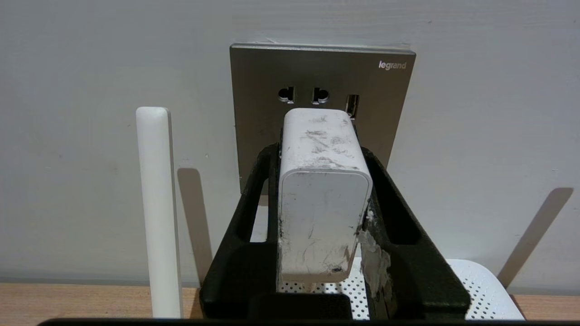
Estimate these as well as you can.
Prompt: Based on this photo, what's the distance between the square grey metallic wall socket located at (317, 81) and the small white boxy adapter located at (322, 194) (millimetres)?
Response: 66 millimetres

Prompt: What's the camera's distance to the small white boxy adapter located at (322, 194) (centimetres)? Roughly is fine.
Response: 10 centimetres

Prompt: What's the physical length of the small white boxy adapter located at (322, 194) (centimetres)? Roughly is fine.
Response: 7 centimetres

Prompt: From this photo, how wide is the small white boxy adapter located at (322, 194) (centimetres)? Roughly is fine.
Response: 3 centimetres

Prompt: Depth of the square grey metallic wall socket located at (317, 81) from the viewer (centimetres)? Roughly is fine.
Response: 14 centimetres

